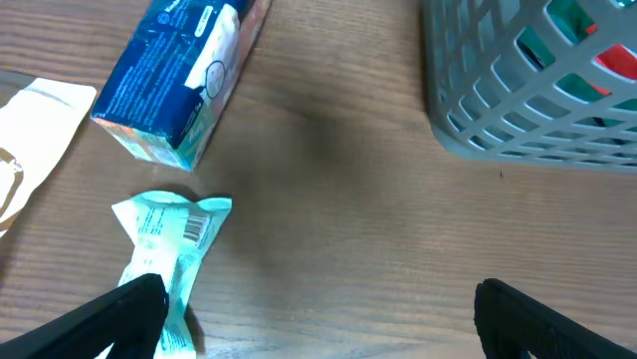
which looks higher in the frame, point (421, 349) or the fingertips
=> the fingertips
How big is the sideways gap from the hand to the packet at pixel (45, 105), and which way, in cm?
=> left by 21 cm
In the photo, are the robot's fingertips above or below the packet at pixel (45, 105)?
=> below
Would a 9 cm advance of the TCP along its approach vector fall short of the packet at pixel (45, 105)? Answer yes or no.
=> yes
